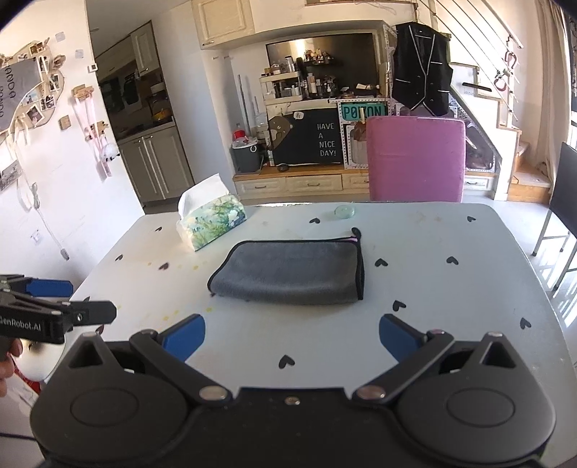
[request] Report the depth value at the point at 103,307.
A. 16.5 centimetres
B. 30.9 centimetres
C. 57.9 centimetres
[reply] A.
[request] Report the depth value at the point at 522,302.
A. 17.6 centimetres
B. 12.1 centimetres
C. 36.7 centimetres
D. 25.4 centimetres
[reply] C.
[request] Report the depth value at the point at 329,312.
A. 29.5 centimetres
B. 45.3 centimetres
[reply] B.
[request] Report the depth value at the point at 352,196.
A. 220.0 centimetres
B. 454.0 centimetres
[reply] A.
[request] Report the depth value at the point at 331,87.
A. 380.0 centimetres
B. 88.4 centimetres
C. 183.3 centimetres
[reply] C.
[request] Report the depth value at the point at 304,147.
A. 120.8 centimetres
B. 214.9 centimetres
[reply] B.
